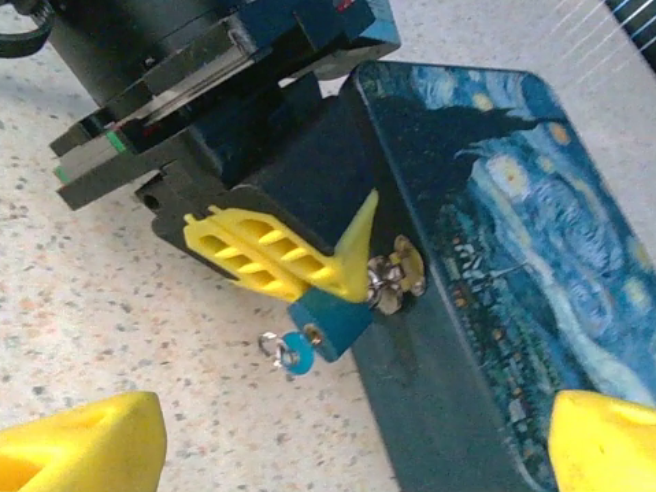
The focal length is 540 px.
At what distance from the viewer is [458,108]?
0.232 meters

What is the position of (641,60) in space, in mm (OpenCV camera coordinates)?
(334, -197, 546)

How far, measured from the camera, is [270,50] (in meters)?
0.129

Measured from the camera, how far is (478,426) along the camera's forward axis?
0.584 feet

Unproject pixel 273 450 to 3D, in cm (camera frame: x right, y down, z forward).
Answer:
(-2.1, 7.8, 21.1)

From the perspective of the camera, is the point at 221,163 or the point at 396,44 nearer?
the point at 221,163

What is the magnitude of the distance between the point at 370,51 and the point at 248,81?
0.273 ft

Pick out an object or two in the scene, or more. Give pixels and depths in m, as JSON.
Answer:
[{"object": "tin box", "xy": [526, 241], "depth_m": 0.213}]

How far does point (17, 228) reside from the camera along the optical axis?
0.204 metres

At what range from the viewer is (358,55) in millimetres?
215

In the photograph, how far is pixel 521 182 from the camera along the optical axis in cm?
22.8

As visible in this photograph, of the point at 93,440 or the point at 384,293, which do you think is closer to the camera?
the point at 93,440

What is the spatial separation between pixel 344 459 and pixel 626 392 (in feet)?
0.370

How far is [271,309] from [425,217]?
0.268 feet

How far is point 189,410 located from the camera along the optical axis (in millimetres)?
204

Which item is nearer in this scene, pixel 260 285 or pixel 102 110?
pixel 102 110

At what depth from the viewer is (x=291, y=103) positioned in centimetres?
17.0

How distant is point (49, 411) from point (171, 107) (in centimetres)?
11.3
